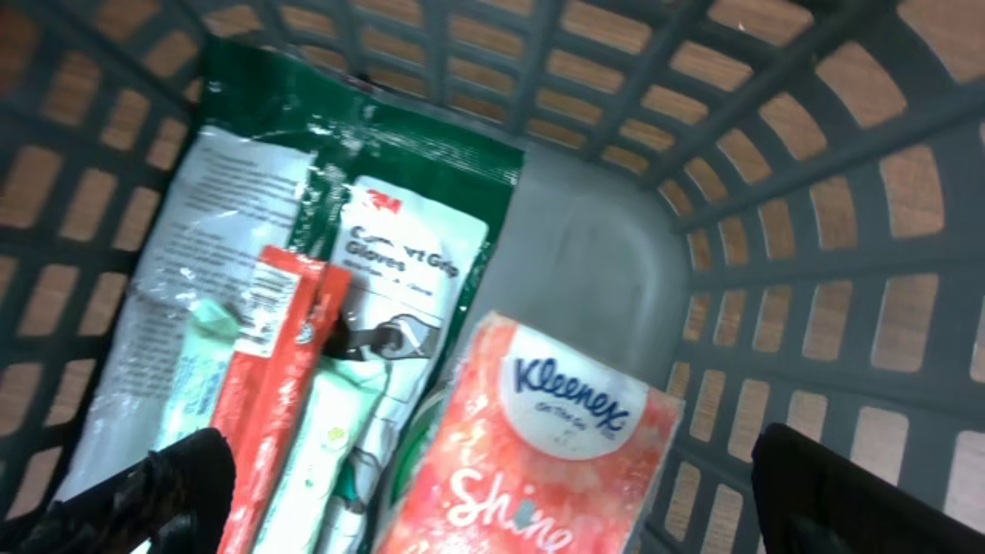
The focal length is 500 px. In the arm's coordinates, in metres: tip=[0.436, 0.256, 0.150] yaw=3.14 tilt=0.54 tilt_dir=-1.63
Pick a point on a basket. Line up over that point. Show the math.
Basket: pixel (750, 130)
Going straight down, the gripper lands at: (486, 430)
Error right in the picture ≈ 0.080 m
Error up in the picture ≈ 0.084 m
Picture right, in the arm's axes = (cos(yaw), sin(yaw)) = (cos(3.14), sin(3.14)) = (-1.000, 0.002)
Picture up, in the arm's axes = (-sin(yaw), cos(yaw)) = (-0.002, -1.000)
Move = error right * picture right + error up * picture up = 0.080 * (-1.000, 0.002) + 0.084 * (-0.002, -1.000) = (-0.080, -0.084) m
Target = tip + move = (0.436, 0.256) + (-0.080, -0.084) = (0.356, 0.172) m
Distance to move = sqrt((-0.080)^2 + (-0.084)^2) = 0.116 m
Lined up to begin with (within 0.02 m)? 0.116 >= 0.02, so no
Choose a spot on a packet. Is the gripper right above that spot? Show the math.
Packet: pixel (534, 483)
Going straight down, the gripper lands at: (486, 430)
Error right in the picture ≈ 0.011 m
Error up in the picture ≈ -0.012 m
Picture right, in the arm's axes = (cos(yaw), sin(yaw)) = (cos(3.14), sin(3.14)) = (-1.000, 0.002)
Picture up, in the arm's axes = (-sin(yaw), cos(yaw)) = (-0.002, -1.000)
Move = error right * picture right + error up * picture up = 0.011 * (-1.000, 0.002) + (-0.012) * (-0.002, -1.000) = (-0.011, 0.012) m
Target = tip + move = (0.436, 0.256) + (-0.011, 0.012) = (0.425, 0.268) m
Distance to move = sqrt((-0.011)^2 + 0.012^2) = 0.016 m
Lined up (within 0.02 m)? 0.016 < 0.02, so yes
